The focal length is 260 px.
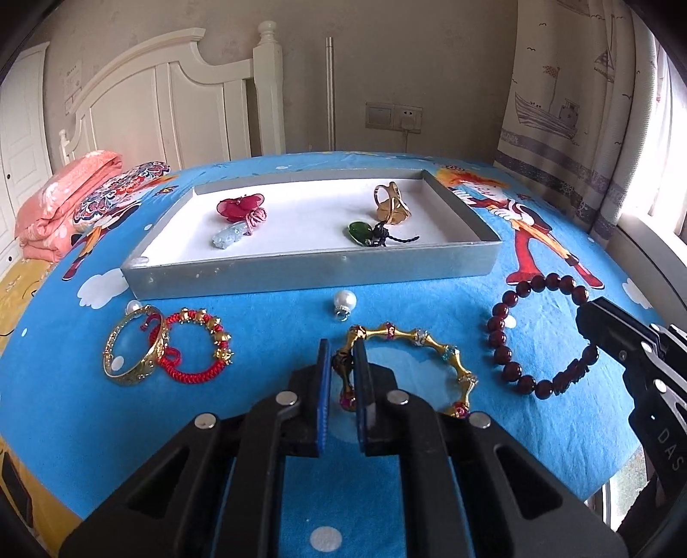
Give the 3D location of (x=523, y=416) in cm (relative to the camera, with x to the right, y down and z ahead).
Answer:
(9.7, 7.2, 10.5)

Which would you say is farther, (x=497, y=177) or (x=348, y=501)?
(x=497, y=177)

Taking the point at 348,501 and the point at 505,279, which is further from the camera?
the point at 505,279

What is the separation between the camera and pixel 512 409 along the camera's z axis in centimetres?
10.9

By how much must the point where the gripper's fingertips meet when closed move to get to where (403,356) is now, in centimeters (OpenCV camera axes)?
(3.4, 0.6, 1.0)

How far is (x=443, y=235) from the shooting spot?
0.236 metres

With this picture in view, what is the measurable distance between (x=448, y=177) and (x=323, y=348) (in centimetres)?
38.7

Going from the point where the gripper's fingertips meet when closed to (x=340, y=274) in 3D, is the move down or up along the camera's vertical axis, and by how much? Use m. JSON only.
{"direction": "up", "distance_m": 0.040}

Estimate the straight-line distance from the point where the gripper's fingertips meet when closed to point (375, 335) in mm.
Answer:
26

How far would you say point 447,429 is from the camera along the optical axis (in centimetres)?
6.9

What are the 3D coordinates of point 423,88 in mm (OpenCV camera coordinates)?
(248, -597, 626)

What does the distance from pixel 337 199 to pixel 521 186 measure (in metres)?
0.395

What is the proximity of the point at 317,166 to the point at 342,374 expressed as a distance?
0.381 metres

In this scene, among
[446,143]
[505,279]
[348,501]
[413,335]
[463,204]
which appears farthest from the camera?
[446,143]

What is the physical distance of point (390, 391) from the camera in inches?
3.31

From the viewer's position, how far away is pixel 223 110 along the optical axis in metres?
0.691

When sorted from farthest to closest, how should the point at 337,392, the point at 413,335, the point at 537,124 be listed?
the point at 537,124 > the point at 413,335 > the point at 337,392

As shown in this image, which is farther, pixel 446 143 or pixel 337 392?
pixel 446 143

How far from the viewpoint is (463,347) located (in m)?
0.143

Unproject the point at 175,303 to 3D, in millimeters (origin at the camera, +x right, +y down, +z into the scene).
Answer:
(-125, 16, 170)

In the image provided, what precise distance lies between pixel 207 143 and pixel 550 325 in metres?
1.042

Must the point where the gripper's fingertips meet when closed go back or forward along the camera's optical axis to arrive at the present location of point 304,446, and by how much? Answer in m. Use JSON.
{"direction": "back", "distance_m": 0.063}

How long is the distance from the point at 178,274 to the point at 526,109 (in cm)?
69.4

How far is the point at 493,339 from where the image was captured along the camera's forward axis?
0.140 meters

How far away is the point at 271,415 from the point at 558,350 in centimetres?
18.2

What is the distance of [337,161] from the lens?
0.441m

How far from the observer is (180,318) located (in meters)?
0.156
